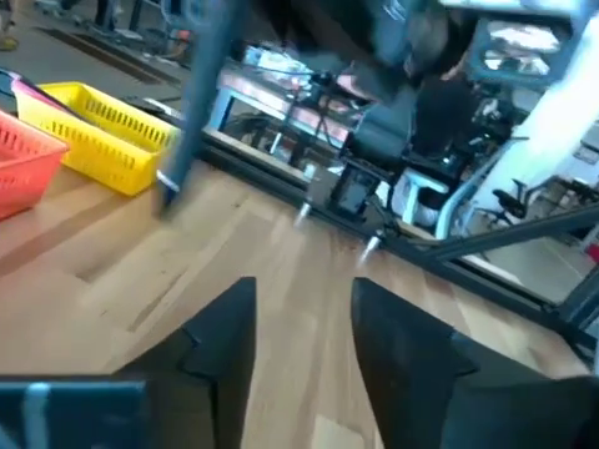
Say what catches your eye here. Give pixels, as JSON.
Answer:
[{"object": "pen", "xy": [189, 112]}]

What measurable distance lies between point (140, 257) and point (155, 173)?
0.437 feet

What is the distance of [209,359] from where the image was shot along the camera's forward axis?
6.2 cm

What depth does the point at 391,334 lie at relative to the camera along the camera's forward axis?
0.260 feet

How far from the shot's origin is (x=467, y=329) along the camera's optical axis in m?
0.491

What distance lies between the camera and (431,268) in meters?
0.601

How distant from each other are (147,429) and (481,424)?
4.3 centimetres

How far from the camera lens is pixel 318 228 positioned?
0.559 m

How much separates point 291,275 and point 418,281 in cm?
22.0

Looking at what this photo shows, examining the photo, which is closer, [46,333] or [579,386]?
[579,386]

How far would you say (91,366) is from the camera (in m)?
0.225

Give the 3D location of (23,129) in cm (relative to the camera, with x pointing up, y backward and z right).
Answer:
(7.8, -31.5, -22.6)

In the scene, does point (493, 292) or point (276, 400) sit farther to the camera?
point (493, 292)

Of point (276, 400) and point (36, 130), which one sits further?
point (36, 130)

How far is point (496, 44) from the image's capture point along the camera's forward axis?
6.48 inches

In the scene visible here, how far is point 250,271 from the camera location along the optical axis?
390 millimetres

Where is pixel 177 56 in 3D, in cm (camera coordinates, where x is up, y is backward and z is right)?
(231.0, -546.3, -167.9)

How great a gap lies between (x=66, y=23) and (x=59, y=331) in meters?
5.779
